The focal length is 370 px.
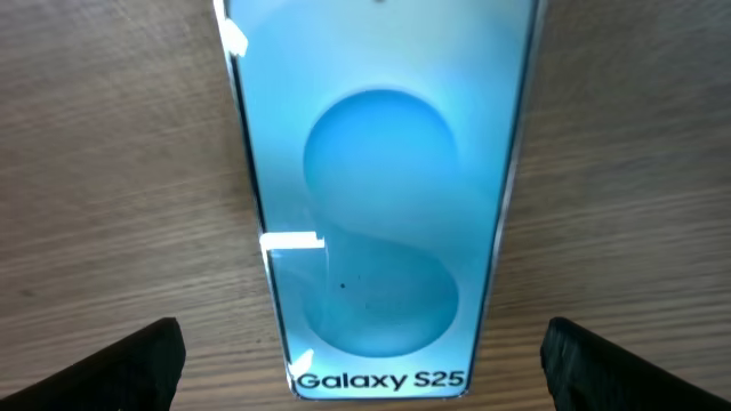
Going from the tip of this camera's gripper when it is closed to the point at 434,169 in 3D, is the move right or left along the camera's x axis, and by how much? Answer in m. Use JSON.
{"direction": "right", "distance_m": 0.018}

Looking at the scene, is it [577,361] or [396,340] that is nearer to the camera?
[577,361]

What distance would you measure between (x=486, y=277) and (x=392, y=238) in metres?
0.035

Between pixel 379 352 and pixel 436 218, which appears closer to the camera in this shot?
pixel 436 218

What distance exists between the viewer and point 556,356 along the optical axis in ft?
0.295

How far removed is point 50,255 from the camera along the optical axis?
12.1 cm

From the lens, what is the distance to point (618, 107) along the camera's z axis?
0.101m

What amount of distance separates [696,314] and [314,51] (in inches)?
6.55

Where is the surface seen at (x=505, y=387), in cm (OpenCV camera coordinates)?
(6.0, 7.8, 15.8)

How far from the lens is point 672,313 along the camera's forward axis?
139mm

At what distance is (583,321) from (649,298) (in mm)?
24

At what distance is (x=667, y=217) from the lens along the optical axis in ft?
0.387

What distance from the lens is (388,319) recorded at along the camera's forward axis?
0.397 ft

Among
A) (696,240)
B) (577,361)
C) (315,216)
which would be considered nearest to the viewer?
(577,361)

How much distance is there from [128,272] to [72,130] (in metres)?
0.049

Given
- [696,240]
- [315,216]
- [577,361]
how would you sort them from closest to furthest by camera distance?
[577,361], [315,216], [696,240]

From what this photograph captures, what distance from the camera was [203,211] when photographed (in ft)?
0.373

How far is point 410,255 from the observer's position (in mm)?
109

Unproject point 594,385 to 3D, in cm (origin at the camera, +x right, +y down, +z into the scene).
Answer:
(4.7, 3.7, 7.6)

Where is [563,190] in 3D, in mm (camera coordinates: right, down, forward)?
(60, -5, 112)

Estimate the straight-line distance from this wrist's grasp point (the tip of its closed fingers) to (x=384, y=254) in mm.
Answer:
25

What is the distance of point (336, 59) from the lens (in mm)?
82

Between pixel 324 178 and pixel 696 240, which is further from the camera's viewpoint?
pixel 696 240

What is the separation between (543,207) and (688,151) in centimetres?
4.3

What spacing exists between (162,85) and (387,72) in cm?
5.9

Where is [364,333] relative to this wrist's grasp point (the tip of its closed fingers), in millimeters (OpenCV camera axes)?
(0, 9, 29)

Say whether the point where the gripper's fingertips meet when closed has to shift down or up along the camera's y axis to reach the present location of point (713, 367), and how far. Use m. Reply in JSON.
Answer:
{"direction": "down", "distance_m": 0.034}
